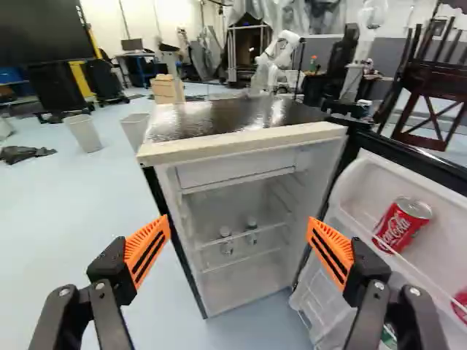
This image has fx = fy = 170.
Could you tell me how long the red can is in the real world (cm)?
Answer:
Somewhere around 10.7 centimeters.
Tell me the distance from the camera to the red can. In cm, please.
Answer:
Close to 28.6 centimeters.
